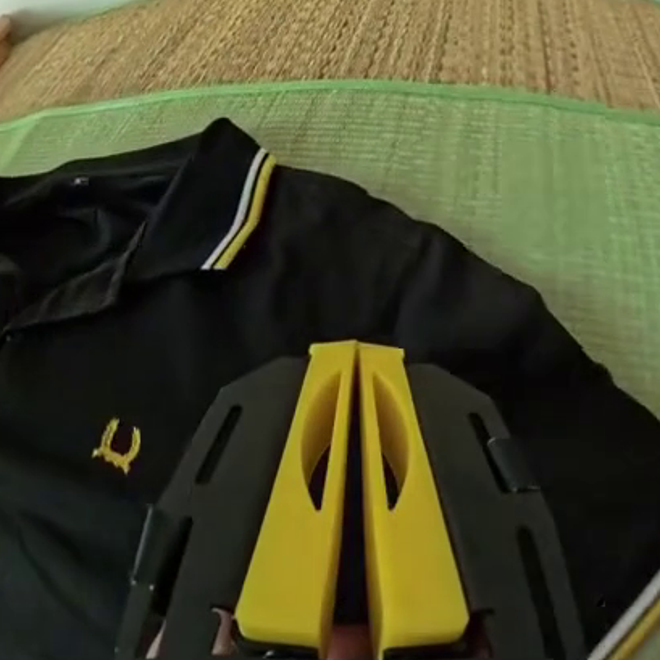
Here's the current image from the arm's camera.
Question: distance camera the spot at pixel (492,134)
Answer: 30.4 cm

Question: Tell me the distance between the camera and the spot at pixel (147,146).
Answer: 36.9 cm

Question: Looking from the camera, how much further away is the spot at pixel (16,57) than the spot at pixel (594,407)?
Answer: 41.4 cm

